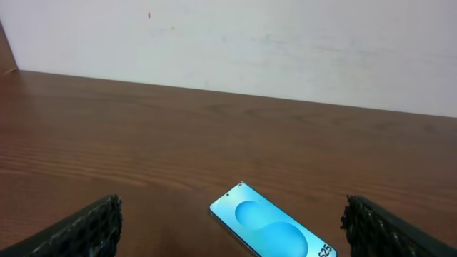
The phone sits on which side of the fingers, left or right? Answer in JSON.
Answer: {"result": "right"}
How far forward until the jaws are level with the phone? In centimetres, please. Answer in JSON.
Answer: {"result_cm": 11.1}
